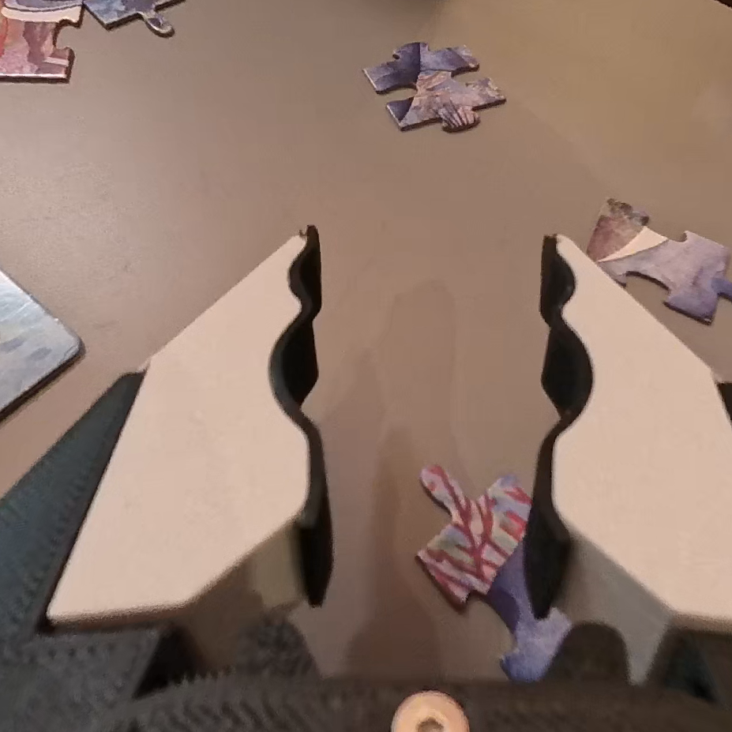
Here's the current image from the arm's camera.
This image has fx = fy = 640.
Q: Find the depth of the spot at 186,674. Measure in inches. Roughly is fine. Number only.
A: 3
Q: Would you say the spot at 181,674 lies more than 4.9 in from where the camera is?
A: No.
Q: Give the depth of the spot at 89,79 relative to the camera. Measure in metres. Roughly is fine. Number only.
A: 0.23
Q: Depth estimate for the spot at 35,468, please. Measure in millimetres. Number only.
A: 84
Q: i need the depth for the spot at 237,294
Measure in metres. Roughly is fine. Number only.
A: 0.11
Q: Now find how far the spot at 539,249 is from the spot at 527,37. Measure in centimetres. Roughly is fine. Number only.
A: 11
